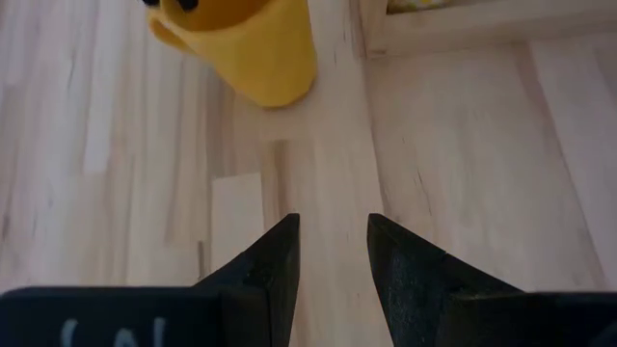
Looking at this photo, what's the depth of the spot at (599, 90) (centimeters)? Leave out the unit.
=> 24.3
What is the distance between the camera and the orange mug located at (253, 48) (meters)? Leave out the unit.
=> 0.186
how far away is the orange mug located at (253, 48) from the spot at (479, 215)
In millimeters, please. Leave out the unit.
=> 195
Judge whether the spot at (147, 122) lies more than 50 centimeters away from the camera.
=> No.
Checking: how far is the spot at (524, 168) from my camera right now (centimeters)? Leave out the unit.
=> 23.4
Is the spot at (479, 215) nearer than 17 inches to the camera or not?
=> Yes.
